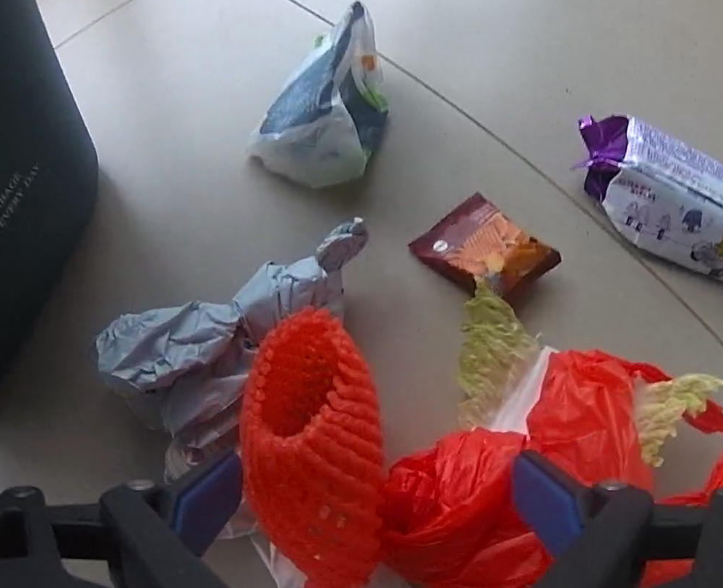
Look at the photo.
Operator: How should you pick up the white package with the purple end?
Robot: Grip it gently across its narrow sides.
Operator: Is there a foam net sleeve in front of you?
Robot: Yes, there is.
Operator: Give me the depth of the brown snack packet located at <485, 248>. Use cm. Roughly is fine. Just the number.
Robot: 27
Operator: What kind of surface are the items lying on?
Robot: They are lying on a pale tiled floor.
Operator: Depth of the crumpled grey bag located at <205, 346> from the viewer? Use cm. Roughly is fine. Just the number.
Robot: 21
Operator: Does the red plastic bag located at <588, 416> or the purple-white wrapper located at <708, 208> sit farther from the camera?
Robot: purple-white wrapper
